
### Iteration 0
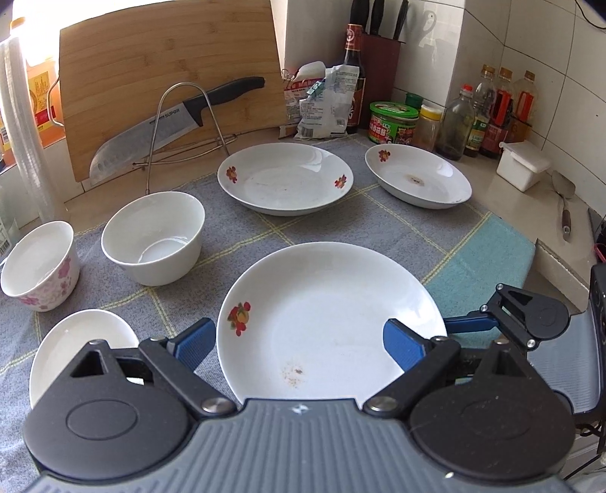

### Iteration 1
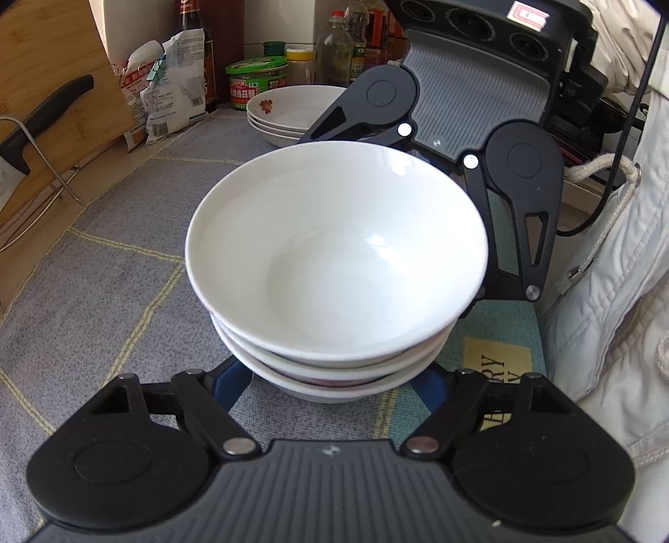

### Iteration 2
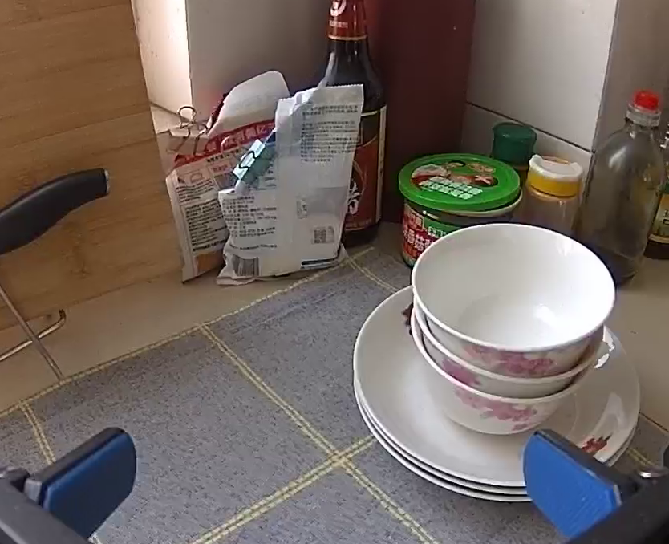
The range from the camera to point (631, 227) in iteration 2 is forty-eight centimetres.
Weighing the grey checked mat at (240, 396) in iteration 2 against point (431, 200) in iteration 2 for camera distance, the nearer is the grey checked mat at (240, 396) in iteration 2.
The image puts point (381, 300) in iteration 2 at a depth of forty-nine centimetres.
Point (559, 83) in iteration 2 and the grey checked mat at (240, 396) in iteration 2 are thirty-nine centimetres apart.
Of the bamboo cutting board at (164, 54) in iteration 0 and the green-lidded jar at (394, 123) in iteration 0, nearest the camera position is the bamboo cutting board.
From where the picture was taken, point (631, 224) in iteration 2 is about forty-eight centimetres away.
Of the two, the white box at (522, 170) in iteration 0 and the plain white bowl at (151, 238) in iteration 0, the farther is the white box.
